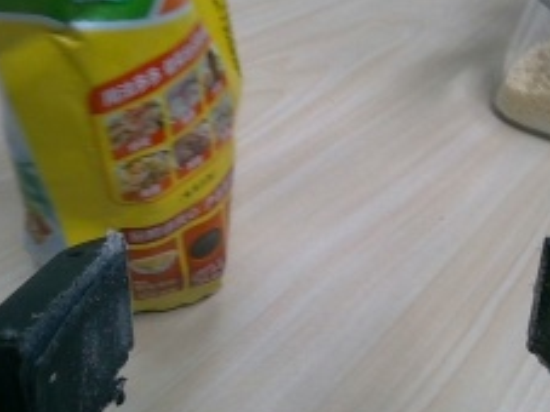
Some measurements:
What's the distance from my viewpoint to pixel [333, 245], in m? 0.220 m
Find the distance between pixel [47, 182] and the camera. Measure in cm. 13.2 cm
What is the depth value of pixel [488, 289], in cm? 21.3 cm
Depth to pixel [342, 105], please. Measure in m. 0.295 m
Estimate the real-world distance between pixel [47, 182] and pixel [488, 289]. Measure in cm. 17.0 cm
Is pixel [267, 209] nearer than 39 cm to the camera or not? yes
